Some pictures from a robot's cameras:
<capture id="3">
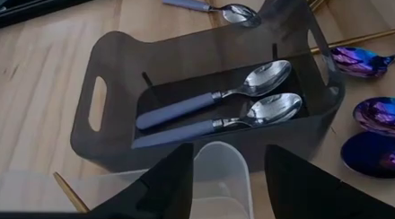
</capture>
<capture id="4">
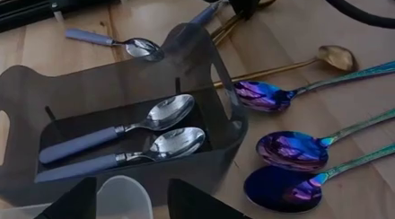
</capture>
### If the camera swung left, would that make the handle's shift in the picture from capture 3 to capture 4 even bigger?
no

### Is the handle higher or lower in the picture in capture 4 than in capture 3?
lower

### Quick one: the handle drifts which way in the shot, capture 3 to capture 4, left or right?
left

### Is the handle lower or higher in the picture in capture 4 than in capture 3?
lower

